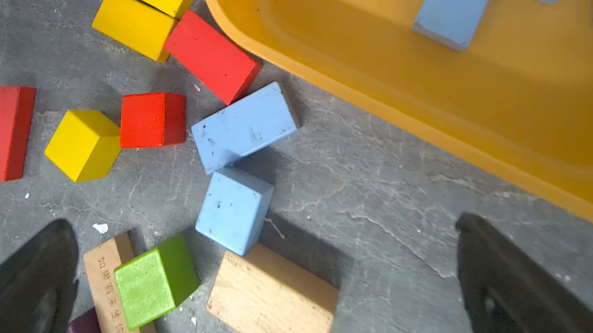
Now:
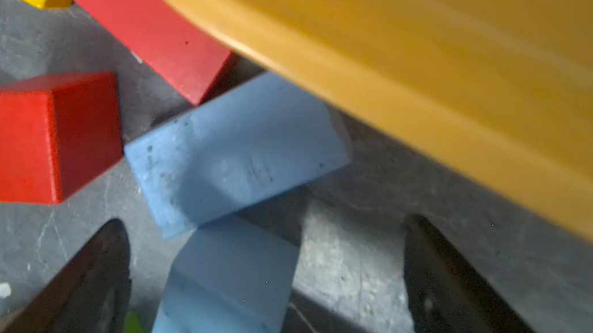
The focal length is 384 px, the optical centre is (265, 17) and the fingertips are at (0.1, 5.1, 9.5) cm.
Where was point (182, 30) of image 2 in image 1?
[225, 68]
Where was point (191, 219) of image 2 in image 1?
[221, 162]
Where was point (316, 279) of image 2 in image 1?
[282, 204]
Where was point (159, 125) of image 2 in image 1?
[208, 116]
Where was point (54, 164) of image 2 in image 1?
[163, 129]
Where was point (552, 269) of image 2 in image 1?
[392, 188]
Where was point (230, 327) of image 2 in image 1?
[238, 198]
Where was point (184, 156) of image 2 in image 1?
[220, 129]
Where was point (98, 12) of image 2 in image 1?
[185, 62]
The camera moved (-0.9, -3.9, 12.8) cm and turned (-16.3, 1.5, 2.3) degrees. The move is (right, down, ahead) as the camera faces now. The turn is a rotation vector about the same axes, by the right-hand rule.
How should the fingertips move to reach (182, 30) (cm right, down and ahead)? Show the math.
Same point in image 1: (225, 68)
Lens distortion: small
With the camera's turn undone = (225, 68) rotated by (16.3, -1.5, -2.3) degrees = (215, -40)
Disparity in y = -40 - 30 = -70 px
Pixels from centre = -40 - 17 = -57 px
Depth = (focal length · move down - pixels from centre · move ahead) / disparity = (384 · (-3.9) - (-57) · 12.8) / (-70) = (-1497.6 - (-729.6)) / (-70) = -768 / (-70) = 11.0 cm
Right of the camera = (x - centre x) · depth / focal length = (182 - 265) · 11.0 / 384 = -2.4 cm
Down from the camera = (y - centre y) · depth / focal length = (30 - 17) · 11.0 / 384 = 0.4 cm
From the fingertips = (right, down, depth) - fingertips = (-2.4, 0.4, 11.0) - (0.1, 5.1, 9.5) = (-2.5, -4.7, 1.5) cm
If I closed now, would that point be between the fingertips? no
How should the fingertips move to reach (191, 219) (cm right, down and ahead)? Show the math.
Same point in image 1: (221, 162)
Lens distortion: small
With the camera's turn undone = (221, 162) rotated by (16.3, -1.5, -2.3) degrees = (217, 48)
Disparity in y = 48 - 219 = -171 px
Pixels from centre = 48 - 17 = 31 px
Depth = (focal length · move down - pixels from centre · move ahead) / disparity = (384 · (-3.9) - 31 · 12.8) / (-171) = (-1497.6 - 396.8) / (-171) = -1894.4 / (-171) = 11.1 cm
Right of the camera ≈ -2.1 cm
Down from the camera ≈ 5.5 cm
From the fingertips = (right, down, depth) - fingertips = (-2.1, 5.5, 11.1) - (0.1, 5.1, 9.5) = (-2.2, 0.4, 1.6) cm
If I closed now, would that point be between the fingertips? maybe
